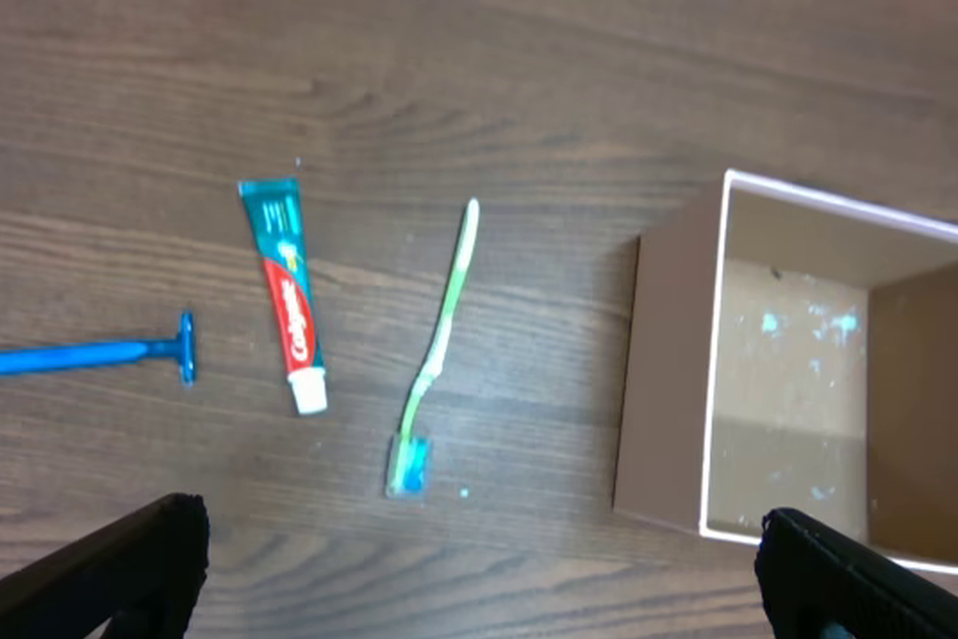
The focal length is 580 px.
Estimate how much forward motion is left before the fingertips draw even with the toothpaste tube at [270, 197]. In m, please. Estimated 0.28m.
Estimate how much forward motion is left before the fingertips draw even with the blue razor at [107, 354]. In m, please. Estimated 0.20m.
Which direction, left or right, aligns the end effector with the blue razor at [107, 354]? Left for the blue razor at [107, 354].
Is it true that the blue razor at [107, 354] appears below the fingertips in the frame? No.
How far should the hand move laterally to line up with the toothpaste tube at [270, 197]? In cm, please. Maybe 13cm to the left.
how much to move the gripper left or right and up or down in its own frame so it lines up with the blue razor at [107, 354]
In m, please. It's 0.20m to the left and 0.08m down.
